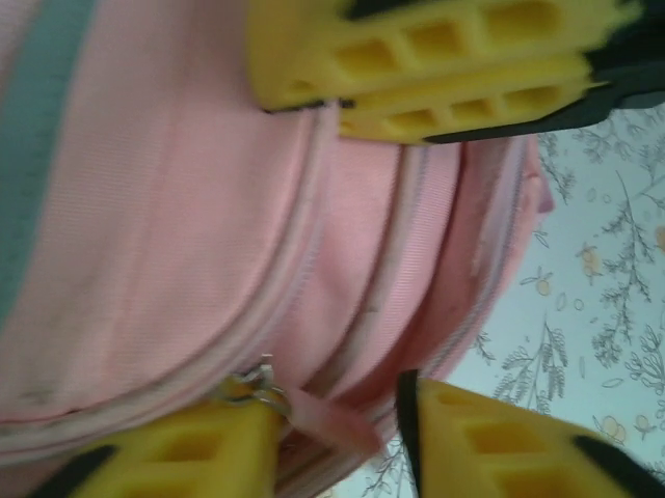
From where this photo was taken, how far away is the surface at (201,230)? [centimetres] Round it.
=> 8 cm
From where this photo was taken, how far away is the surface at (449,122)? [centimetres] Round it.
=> 8 cm
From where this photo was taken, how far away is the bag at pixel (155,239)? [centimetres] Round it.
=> 7 cm
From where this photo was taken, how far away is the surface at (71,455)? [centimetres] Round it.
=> 7 cm
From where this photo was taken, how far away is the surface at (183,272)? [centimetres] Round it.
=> 7 cm
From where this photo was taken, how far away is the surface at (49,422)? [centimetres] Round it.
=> 6 cm
